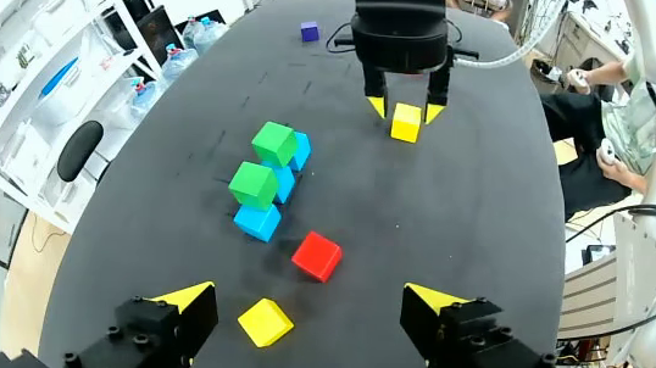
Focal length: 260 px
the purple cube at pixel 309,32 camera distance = 0.407 m
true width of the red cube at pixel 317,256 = 0.034 m
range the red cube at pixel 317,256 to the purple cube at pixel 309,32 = 0.403 m
